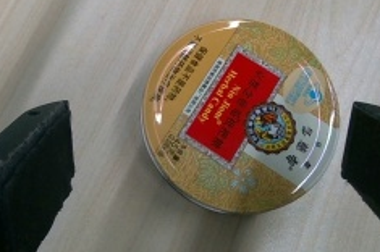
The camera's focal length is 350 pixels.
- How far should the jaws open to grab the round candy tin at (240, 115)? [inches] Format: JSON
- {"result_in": 3}
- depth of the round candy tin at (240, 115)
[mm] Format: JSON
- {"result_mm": 123}
